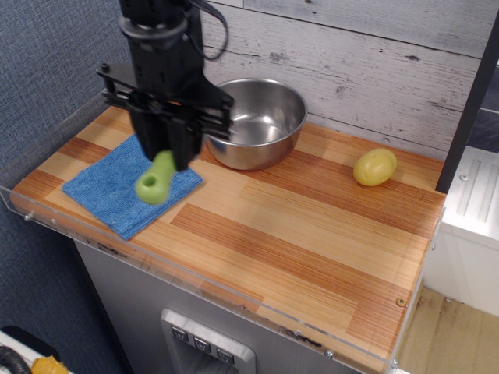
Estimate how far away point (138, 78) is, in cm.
31.1
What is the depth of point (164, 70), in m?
0.296
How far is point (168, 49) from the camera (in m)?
0.287
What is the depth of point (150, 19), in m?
0.275
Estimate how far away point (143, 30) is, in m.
0.276
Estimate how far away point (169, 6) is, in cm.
27.5
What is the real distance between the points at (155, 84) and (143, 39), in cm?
3.8
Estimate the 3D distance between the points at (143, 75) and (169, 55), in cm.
2.7
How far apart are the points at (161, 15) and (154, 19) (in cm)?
0.5
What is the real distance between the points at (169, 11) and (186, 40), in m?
0.030
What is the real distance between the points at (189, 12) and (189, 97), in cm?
5.2
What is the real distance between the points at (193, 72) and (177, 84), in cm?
2.2
